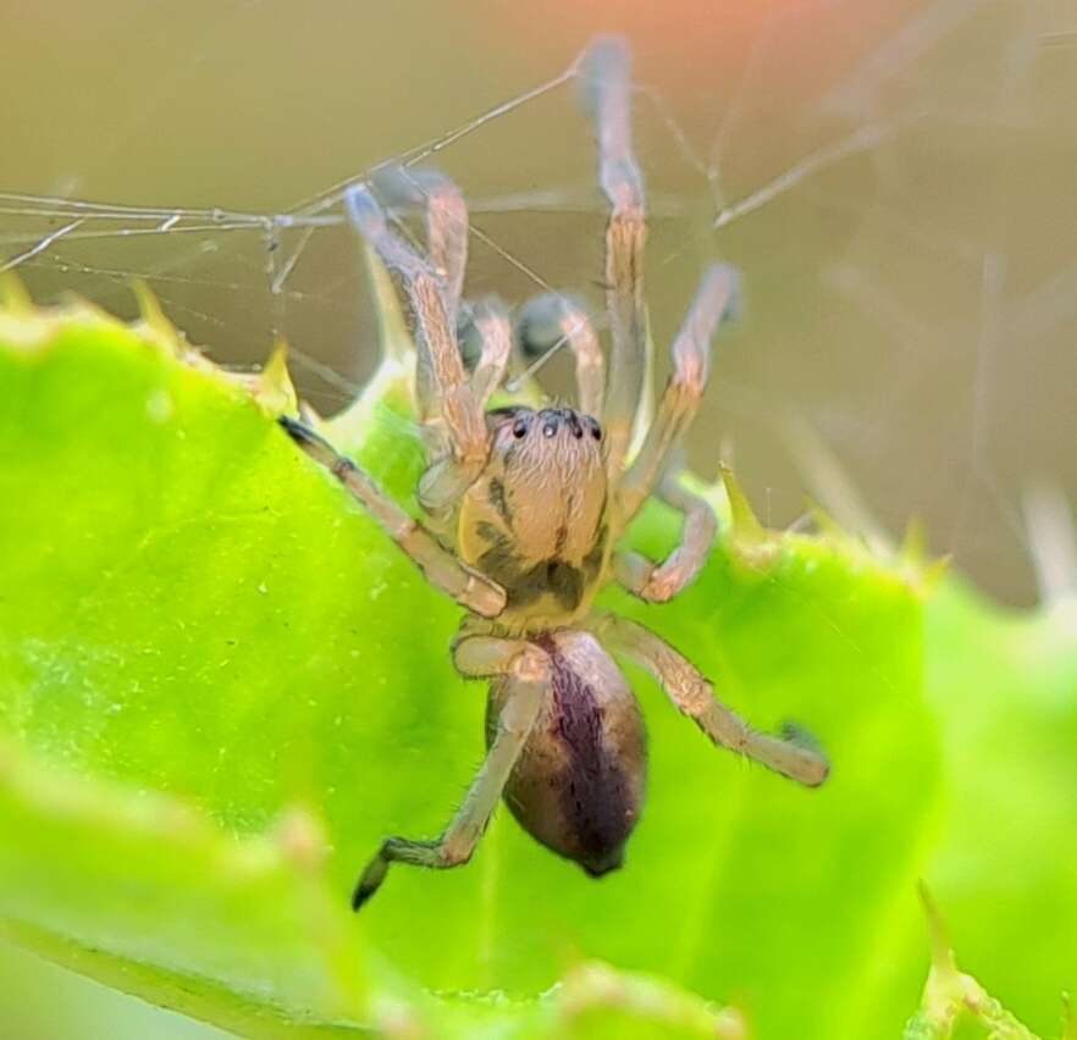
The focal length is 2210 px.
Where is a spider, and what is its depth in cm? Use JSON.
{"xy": [554, 521], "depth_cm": 4.5}
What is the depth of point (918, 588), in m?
0.038
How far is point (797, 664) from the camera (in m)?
0.038
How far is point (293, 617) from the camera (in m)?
0.034
